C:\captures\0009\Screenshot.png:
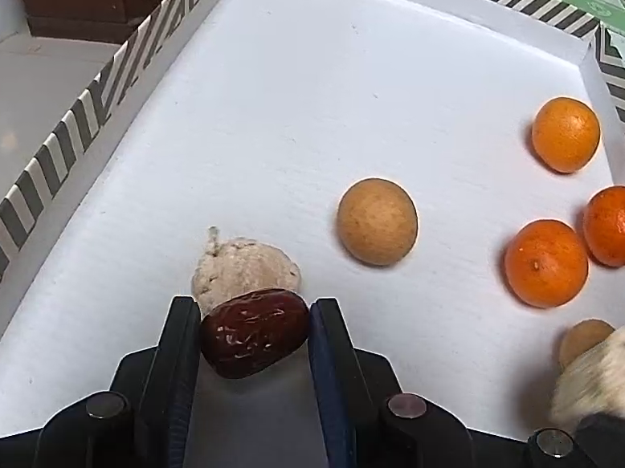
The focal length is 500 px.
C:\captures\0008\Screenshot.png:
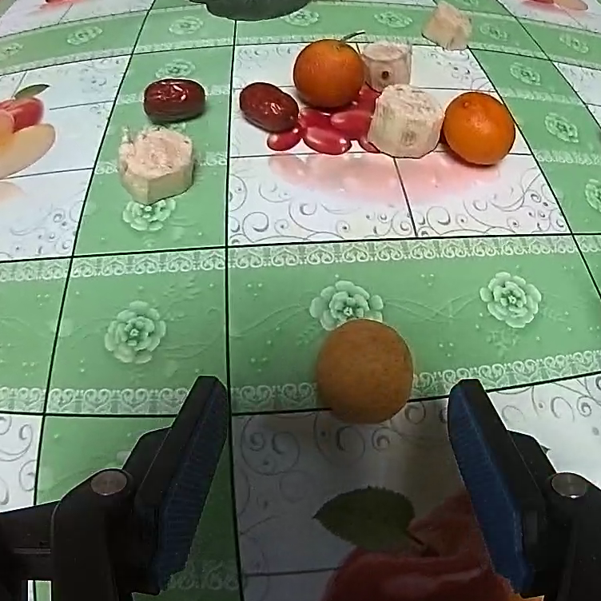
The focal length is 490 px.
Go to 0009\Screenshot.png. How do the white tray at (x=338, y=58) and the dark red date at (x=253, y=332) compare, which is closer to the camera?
dark red date
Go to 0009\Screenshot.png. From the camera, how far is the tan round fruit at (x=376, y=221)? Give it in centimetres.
15
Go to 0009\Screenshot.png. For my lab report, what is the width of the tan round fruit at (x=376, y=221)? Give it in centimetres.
3
